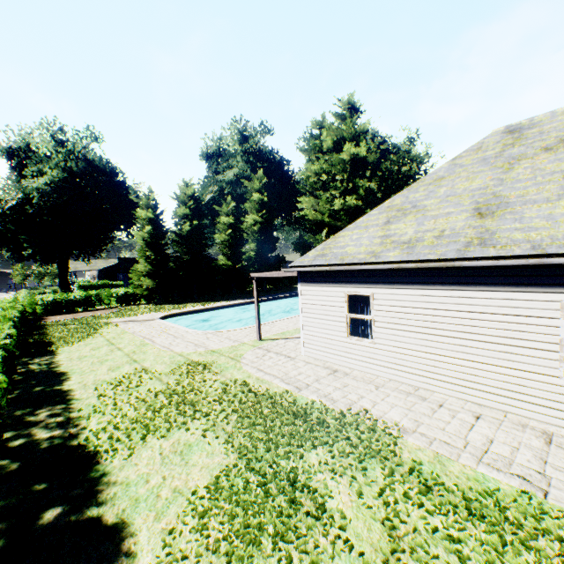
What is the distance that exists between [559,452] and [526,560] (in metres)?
2.69

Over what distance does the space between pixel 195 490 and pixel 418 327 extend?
6218 mm

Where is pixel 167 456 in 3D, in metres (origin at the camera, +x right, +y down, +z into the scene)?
(-2.19, 3.34, 5.41)

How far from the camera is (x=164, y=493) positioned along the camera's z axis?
450 centimetres

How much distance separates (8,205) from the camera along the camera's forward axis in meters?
32.6

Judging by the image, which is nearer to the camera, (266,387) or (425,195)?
(266,387)

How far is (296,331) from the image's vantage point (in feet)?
48.1

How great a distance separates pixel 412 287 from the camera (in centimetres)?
753

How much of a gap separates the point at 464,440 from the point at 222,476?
4.54 metres

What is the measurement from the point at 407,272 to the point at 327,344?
379 cm

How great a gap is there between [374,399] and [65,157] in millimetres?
44576

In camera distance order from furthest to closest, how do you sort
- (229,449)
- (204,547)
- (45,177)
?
1. (45,177)
2. (229,449)
3. (204,547)

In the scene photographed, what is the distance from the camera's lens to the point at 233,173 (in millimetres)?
42250

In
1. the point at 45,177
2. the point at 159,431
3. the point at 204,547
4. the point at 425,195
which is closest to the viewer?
the point at 204,547

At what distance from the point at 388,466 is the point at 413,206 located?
743 cm

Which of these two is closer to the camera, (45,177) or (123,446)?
(123,446)

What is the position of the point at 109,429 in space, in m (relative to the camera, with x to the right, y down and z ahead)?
(-3.87, 3.31, 6.33)

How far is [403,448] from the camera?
5262 mm

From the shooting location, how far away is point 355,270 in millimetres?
8797

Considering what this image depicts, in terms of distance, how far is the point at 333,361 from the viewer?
9758 mm

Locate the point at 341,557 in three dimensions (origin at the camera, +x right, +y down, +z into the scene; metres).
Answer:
(0.71, 3.27, 3.35)

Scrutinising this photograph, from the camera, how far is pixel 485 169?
849 cm

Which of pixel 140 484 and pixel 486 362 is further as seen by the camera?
pixel 486 362
